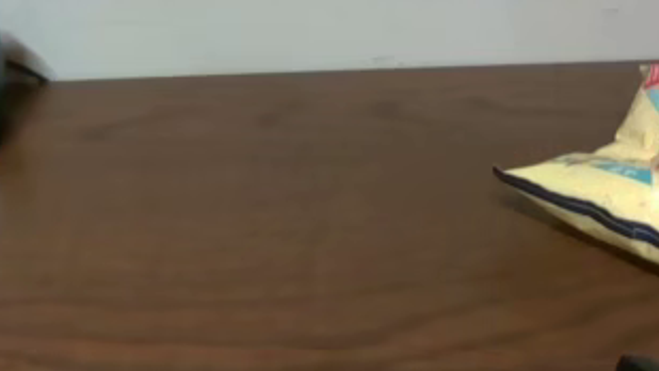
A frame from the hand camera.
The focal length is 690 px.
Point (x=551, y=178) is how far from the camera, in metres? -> It's about 0.395 metres away.
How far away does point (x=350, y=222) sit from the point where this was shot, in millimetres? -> That's 424 millimetres.
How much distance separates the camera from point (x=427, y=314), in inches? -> Looks like 14.1 inches.
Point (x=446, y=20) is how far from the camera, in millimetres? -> Roughly 599 millimetres from the viewpoint.
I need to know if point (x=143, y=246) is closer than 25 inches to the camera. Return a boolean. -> True
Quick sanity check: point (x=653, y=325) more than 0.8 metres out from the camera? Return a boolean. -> False
